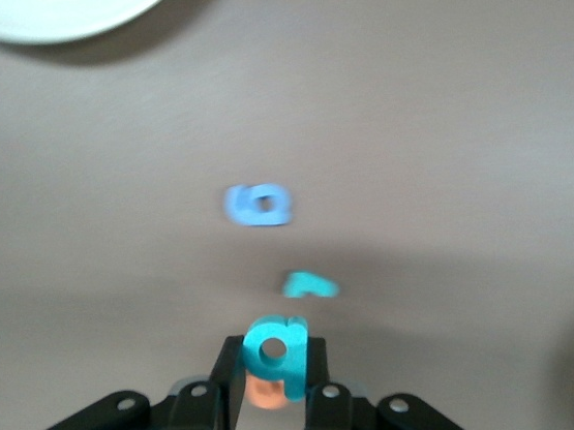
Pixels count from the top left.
What's the range from the camera to the spot at column 7, row 108 in centimetres?
Answer: ~22.8cm
How far away does the spot at column 431, row 25 sit from the point where this was shot in centimetres?
Answer: ~23.2cm
depth from camera for the spot at column 72, row 419
Answer in centimetres.
Answer: ~10.5cm
i need the depth for the spot at column 92, row 412
Answer in centimetres.
Answer: ~10.9cm
Tell me the distance between the camera and the spot at column 248, row 253. Answer in centimetres.
Answer: ~24.2cm
The spot at column 85, row 207 vs the spot at column 23, row 38: is the first one farther from the camera? Reply YES or NO.
Answer: YES
Next, the distance between the spot at column 248, row 253 and the spot at column 72, row 419. Answer in centimetres.
Answer: ~14.4cm
